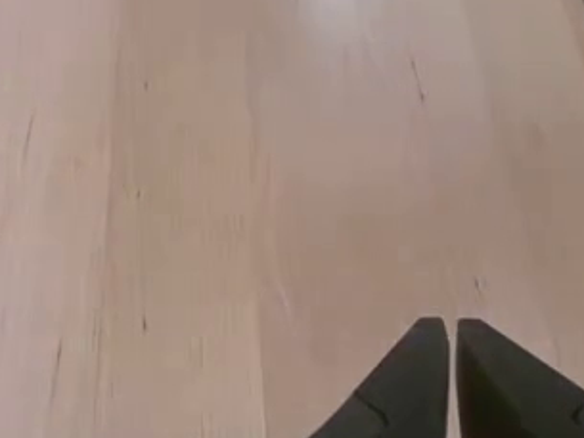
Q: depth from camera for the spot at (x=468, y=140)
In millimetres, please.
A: 230
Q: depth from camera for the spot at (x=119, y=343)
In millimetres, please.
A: 195
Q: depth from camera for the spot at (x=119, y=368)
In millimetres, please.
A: 191
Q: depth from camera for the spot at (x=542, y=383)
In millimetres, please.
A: 74
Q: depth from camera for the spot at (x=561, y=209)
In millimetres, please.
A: 215
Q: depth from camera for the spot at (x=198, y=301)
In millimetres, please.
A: 201
